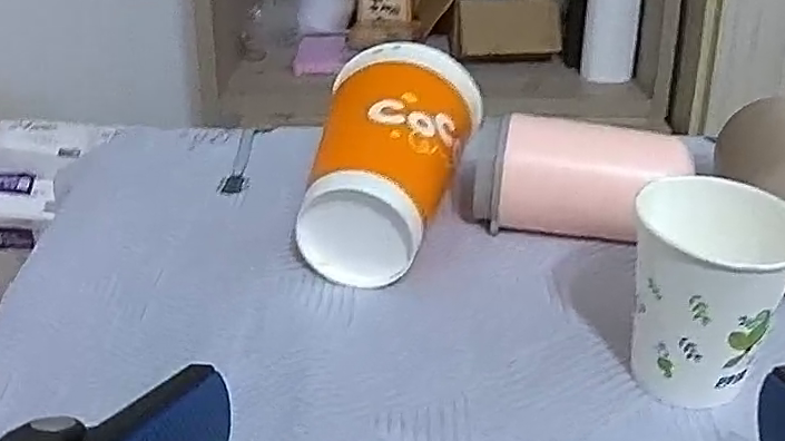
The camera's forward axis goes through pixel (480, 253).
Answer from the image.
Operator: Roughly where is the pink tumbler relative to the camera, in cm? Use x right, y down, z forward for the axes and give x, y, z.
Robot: (4.5, 0.0, 42.9)
